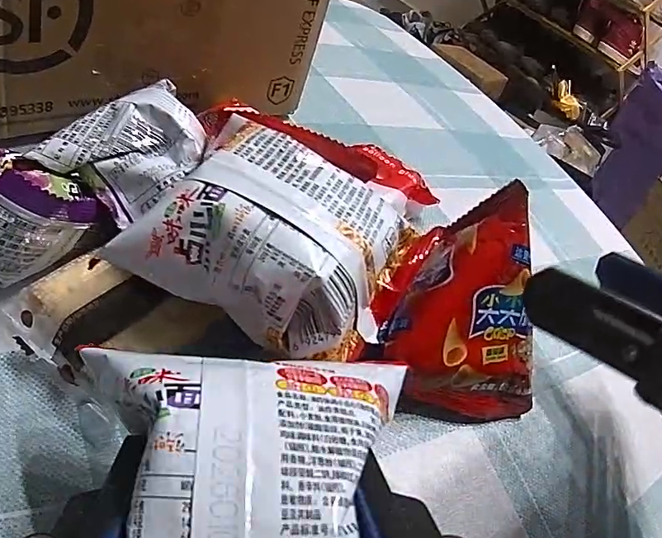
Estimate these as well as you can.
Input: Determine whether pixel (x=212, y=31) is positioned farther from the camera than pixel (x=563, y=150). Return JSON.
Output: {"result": false}
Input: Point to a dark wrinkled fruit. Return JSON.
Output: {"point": null}
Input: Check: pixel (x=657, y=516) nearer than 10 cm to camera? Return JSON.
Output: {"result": false}
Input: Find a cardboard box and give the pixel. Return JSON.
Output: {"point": [137, 26]}
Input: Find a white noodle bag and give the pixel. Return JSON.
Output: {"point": [252, 505]}
